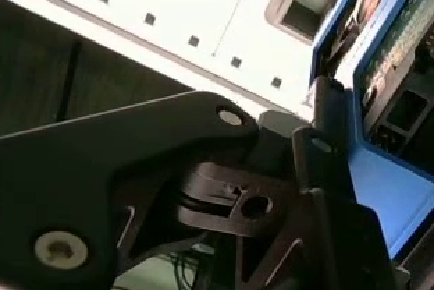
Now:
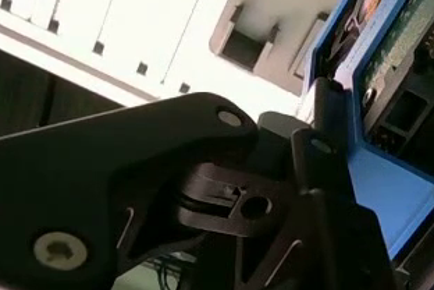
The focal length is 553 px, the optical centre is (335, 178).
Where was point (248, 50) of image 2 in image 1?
[307, 20]
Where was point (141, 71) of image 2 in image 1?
[192, 43]
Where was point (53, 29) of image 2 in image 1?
out of view
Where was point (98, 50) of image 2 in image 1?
[149, 21]
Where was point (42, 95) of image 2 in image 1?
[59, 86]
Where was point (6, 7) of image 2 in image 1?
out of view
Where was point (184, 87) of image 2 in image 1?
[235, 60]
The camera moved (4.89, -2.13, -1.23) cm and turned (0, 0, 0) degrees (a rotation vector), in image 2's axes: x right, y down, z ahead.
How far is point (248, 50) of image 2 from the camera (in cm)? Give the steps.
In image 1: (307, 20)
Lens distortion: small
Corrected for the turn = (307, 20) rotated by (0, 0, 0) degrees = (307, 20)
Parallax in x = 307 - 248 = 59 px
Pixels from centre = 307 - 335 = -28 px
Depth = (focal length * move right - pixels from centre * move ahead) / parallax = (553 * 4.89 - (-28) * (-1.23)) / 59 = (2704.17 - 34.44) / 59 = 2669.73 / 59 = 45.2 cm
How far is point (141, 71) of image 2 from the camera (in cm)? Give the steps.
In image 1: (192, 43)
Lens distortion: small
Corrected for the turn = (192, 43) rotated by (0, 0, 0) degrees = (192, 43)
Parallax in x = 192 - 141 = 51 px
Pixels from centre = 192 - 335 = -143 px
Depth = (focal length * move right - pixels from centre * move ahead) / parallax = (553 * 4.89 - (-143) * (-1.23)) / 51 = (2704.17 - 175.89) / 51 = 2528.28 / 51 = 49.6 cm
